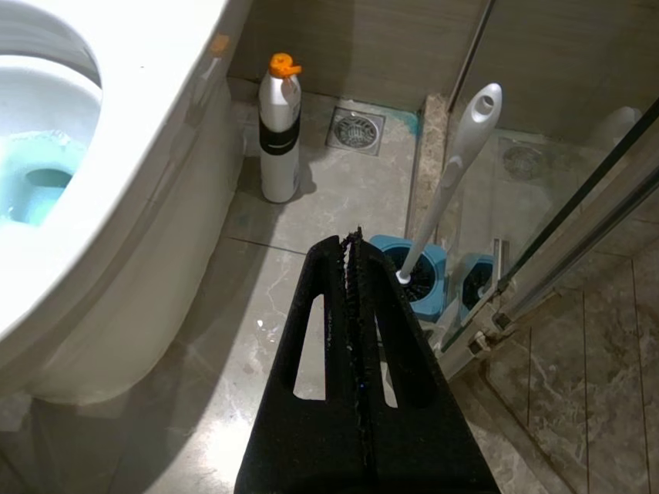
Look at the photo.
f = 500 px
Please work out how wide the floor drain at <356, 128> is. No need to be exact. 9 cm
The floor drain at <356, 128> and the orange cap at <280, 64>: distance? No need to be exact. 33 cm
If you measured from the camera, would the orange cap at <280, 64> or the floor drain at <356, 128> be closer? The orange cap
